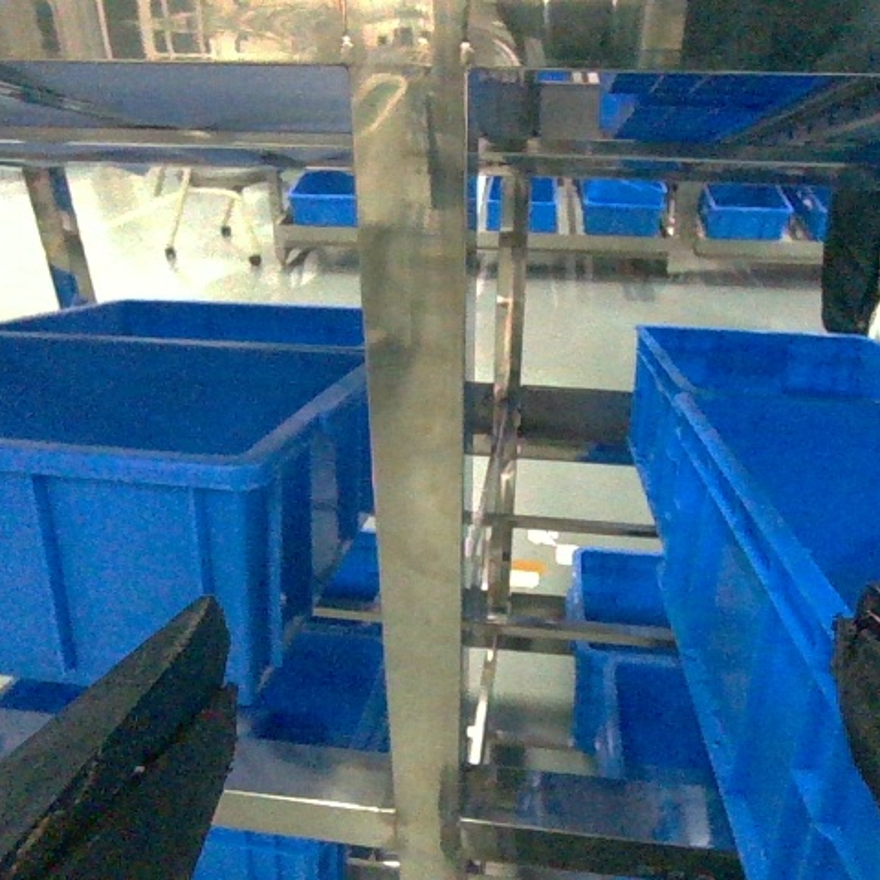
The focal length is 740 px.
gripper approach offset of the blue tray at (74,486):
11 inches
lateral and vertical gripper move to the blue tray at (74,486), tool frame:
10 inches left, 6 inches down
